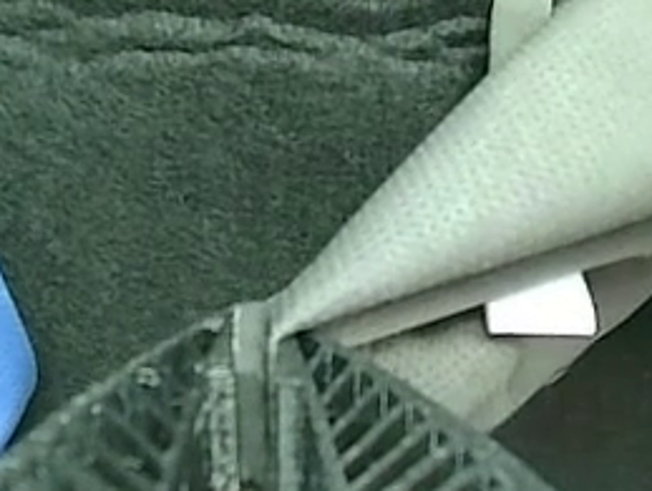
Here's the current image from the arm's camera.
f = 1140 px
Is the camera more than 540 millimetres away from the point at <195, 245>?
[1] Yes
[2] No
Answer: 2
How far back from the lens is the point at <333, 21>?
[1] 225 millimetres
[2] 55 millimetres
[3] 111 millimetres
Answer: 1
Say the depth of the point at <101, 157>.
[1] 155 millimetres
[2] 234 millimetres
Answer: 2
